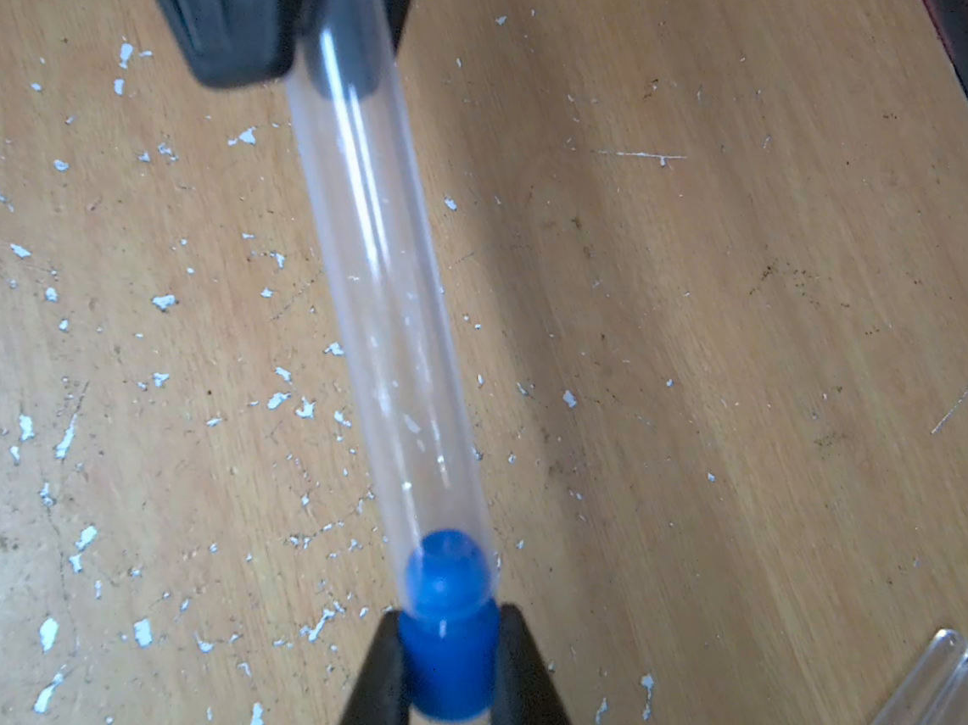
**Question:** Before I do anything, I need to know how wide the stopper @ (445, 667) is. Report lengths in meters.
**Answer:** 0.015 m.

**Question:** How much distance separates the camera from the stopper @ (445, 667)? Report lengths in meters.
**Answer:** 0.083 m.

